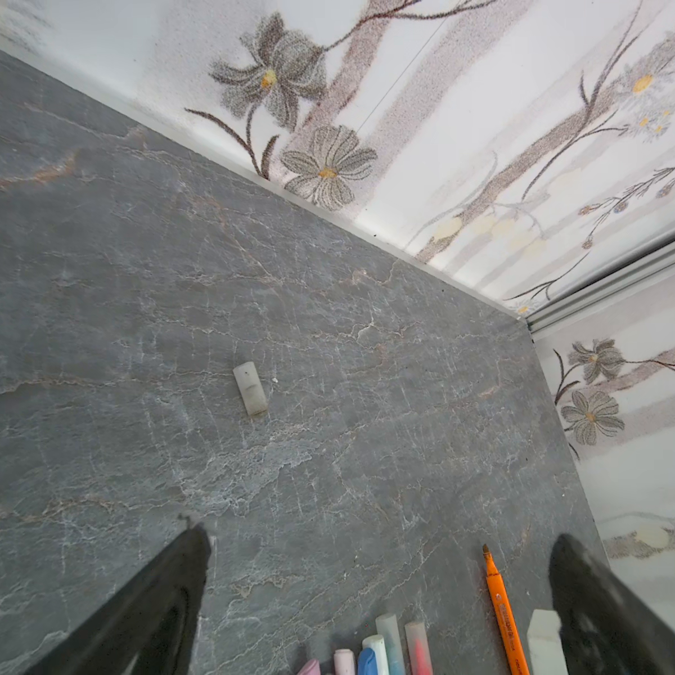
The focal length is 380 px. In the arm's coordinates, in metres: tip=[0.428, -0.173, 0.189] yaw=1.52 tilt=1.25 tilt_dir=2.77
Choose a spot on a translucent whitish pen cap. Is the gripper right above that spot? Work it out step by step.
Translucent whitish pen cap: pixel (413, 629)
Going straight down, the gripper lands at: (145, 596)
Gap right in the image ≈ 0.197 m
Gap up in the image ≈ -0.009 m
Image right, in the arm's axes = (cos(yaw), sin(yaw)) = (cos(1.52), sin(1.52)) = (0.051, 0.999)
Image up, in the arm's axes = (-sin(yaw), cos(yaw)) = (-0.999, 0.051)
Move = gap right × image right + gap up × image up = 0.197 × (0.051, 0.999) + (-0.009) × (-0.999, 0.051) = (0.019, 0.196) m
New position = tip + move = (0.428, -0.173) + (0.019, 0.196) = (0.447, 0.023) m
Length of the move = √(0.019² + 0.196²) = 0.197 m
Lined up (within 0.02 m)? 0.197 ≥ 0.02, so no
